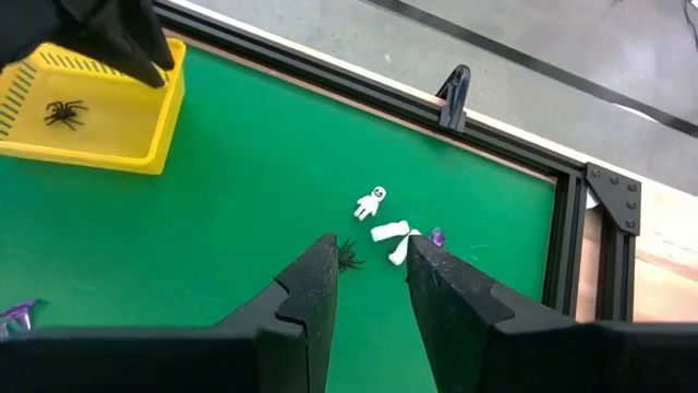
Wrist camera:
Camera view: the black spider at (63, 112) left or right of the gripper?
left
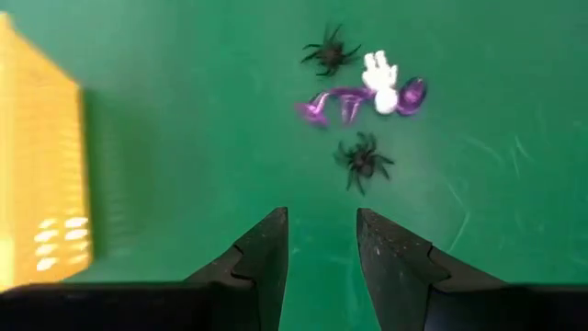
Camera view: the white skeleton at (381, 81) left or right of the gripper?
right
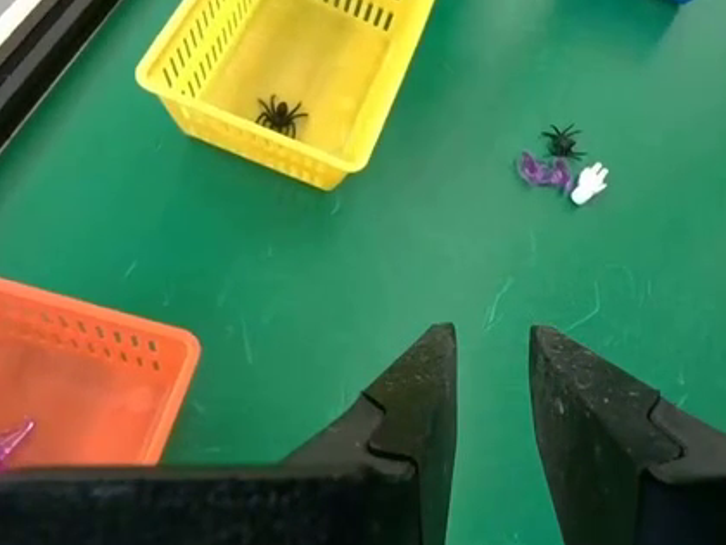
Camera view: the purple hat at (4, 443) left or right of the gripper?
left
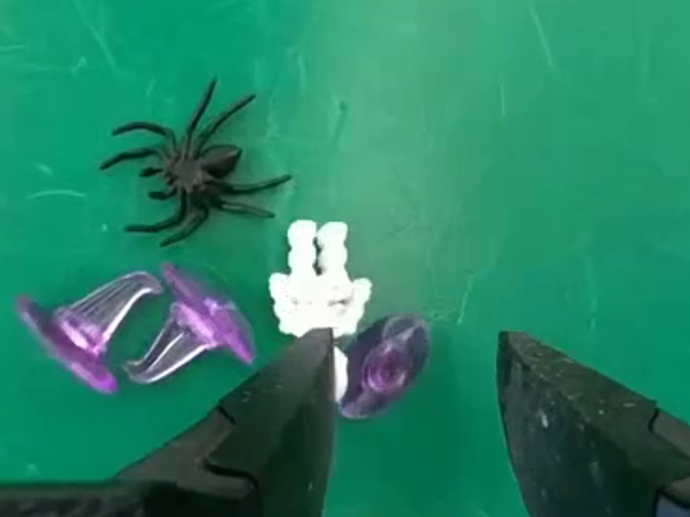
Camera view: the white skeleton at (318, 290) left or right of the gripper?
left
